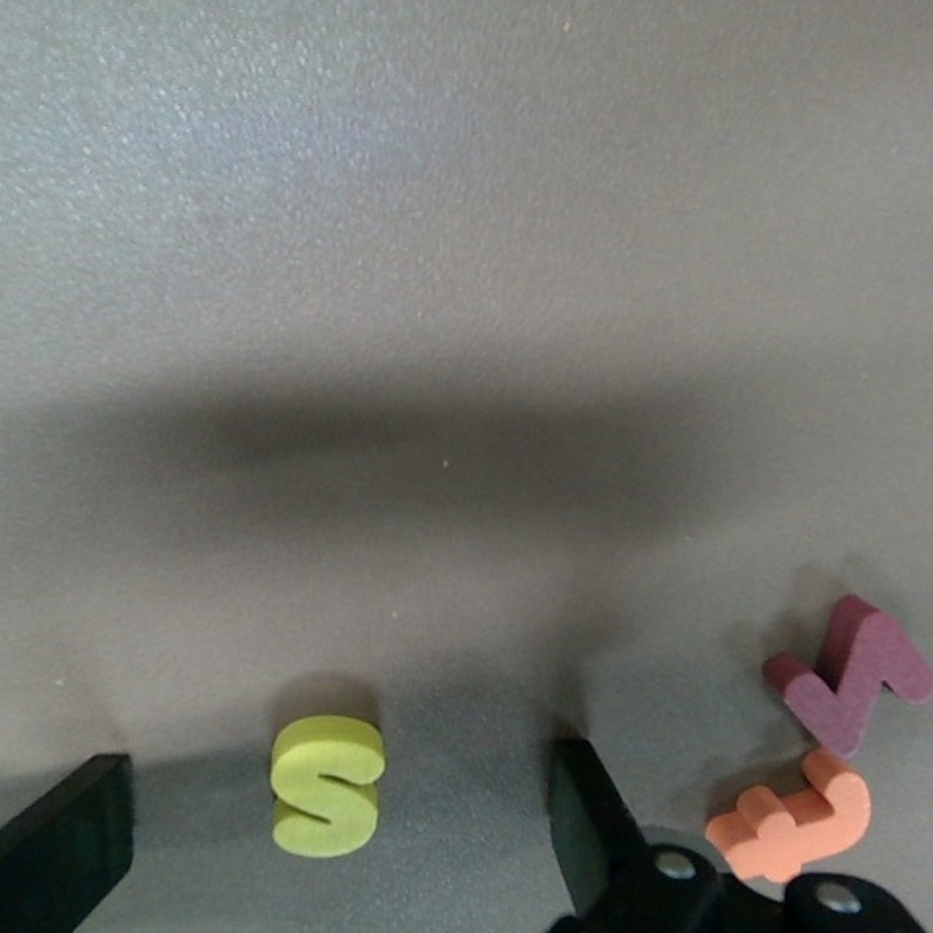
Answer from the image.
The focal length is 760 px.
If the photo is rotated 90 degrees clockwise, which ends up farther right: the maroon letter located at <850, 671> or the orange letter located at <788, 819>?
the maroon letter
The maroon letter located at <850, 671> would end up on which side, left or right, if the picture were turned through 180°?
left
In a left-to-right scan of the image, is the orange letter located at <788, 819> met before or after the midpoint?
after
With a left-right mirroring error, which side of the gripper would the orange letter located at <788, 819> show up on in the camera image, left or right?
left
